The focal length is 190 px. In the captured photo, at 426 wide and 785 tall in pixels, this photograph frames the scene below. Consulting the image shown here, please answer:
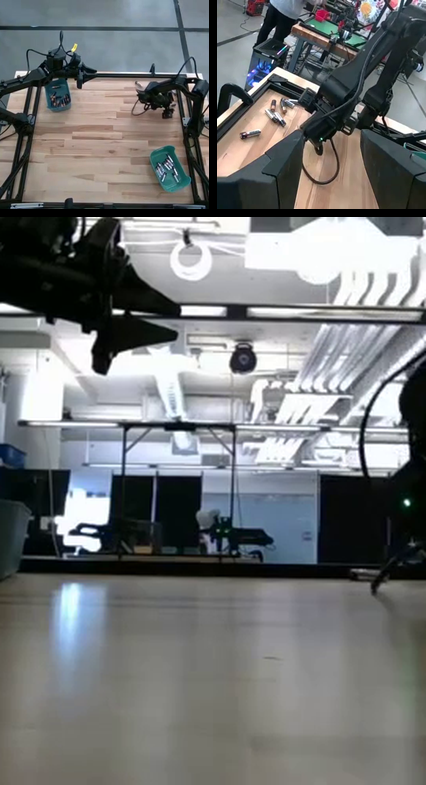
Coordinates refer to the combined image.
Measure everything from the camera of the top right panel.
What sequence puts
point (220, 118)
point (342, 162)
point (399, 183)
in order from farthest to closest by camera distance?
point (342, 162) > point (220, 118) > point (399, 183)

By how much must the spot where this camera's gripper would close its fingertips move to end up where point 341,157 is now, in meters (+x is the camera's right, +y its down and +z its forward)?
(0.048, 0.128, 0.415)

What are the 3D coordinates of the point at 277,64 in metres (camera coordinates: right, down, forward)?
(-0.409, -0.375, 1.743)

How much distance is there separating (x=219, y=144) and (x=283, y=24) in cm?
187.7

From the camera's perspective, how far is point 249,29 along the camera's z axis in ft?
11.570

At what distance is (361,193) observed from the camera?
0.454 m

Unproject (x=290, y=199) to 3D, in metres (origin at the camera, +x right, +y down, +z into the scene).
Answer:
(-0.012, 0.039, 0.076)

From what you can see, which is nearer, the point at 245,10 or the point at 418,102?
the point at 418,102

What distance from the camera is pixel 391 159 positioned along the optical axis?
0.237 ft

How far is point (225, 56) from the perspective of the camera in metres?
2.414

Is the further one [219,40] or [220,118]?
[219,40]

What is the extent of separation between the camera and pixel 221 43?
2.636m

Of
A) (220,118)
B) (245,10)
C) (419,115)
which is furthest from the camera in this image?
(245,10)

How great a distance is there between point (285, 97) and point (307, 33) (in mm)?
1062

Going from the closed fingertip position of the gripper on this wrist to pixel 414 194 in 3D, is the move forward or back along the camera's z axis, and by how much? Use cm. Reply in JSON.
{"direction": "back", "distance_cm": 5.0}

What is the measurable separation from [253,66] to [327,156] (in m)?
1.505

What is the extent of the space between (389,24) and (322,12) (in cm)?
205.0

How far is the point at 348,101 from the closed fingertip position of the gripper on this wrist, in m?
0.264

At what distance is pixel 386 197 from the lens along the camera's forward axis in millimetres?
77

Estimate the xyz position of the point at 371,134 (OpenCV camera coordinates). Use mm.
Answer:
(26, 15, 98)

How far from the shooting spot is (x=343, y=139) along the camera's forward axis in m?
0.594

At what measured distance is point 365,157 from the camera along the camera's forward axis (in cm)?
9.8

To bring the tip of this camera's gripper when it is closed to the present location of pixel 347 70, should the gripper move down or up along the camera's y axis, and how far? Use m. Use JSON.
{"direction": "up", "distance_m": 0.088}

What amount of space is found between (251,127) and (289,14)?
5.765 ft

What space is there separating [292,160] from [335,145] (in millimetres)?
493

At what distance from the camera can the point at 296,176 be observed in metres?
0.084

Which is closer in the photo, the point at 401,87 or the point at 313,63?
the point at 313,63
